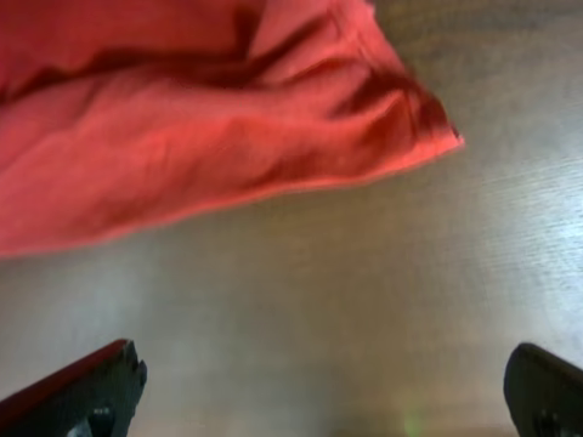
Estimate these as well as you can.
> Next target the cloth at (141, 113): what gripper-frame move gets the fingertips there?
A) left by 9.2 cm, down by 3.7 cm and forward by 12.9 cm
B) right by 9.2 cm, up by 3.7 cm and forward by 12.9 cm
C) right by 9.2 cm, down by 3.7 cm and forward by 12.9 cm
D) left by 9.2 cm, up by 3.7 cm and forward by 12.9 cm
D) left by 9.2 cm, up by 3.7 cm and forward by 12.9 cm
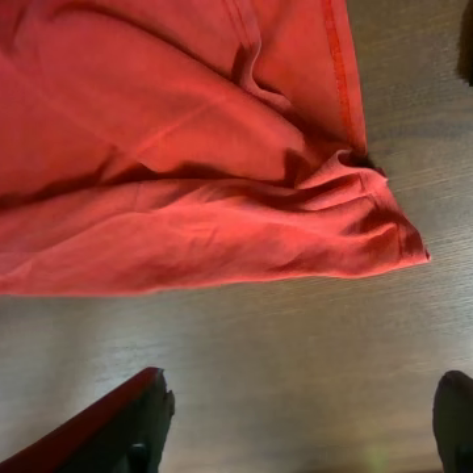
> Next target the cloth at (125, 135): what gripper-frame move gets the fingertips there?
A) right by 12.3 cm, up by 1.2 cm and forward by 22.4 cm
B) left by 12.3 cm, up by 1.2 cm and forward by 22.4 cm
B) left by 12.3 cm, up by 1.2 cm and forward by 22.4 cm
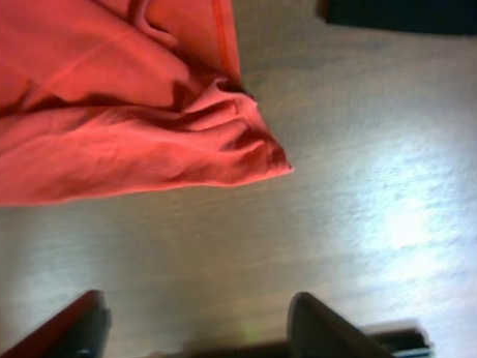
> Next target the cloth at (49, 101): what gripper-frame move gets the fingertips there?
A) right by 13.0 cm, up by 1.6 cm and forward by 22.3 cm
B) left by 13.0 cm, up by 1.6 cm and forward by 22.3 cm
B) left by 13.0 cm, up by 1.6 cm and forward by 22.3 cm
